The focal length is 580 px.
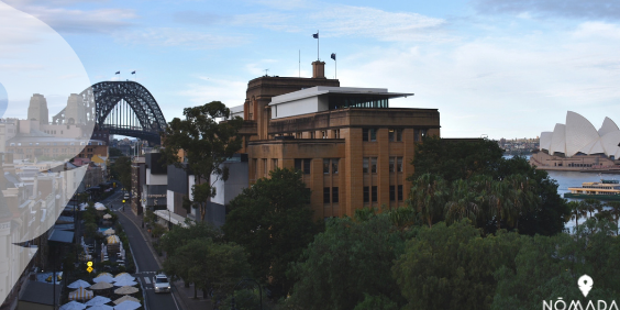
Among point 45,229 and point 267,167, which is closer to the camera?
point 45,229

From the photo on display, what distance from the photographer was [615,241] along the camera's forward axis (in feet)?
69.7

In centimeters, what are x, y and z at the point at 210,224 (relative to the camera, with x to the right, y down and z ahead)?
(-872, 612, 5115)

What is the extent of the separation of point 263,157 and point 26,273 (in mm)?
24395

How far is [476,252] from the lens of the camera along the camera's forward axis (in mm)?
26291

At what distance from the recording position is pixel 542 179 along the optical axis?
5515cm

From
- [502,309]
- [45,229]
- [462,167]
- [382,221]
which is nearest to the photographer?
[502,309]

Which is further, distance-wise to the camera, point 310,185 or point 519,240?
point 310,185

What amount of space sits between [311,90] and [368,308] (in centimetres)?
3600

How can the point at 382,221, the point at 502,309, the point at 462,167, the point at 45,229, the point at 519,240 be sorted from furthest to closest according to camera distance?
the point at 462,167
the point at 45,229
the point at 382,221
the point at 519,240
the point at 502,309

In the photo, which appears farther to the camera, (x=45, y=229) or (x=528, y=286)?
(x=45, y=229)

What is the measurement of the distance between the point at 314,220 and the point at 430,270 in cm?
2688

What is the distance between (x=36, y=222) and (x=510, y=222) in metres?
33.7

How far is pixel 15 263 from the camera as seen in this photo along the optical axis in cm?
3329

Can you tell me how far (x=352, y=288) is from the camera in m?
30.6

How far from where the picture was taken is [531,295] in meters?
20.2

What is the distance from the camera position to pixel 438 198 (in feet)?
139

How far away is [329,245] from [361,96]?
109 ft

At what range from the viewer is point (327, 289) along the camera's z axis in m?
31.7

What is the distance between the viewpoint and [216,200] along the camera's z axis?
6528cm

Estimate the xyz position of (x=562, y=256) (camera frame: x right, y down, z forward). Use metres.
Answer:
(9.27, 3.74, 21.43)

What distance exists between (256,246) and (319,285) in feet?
50.0

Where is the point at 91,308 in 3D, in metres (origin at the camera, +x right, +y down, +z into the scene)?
(-16.15, 11.35, 43.24)
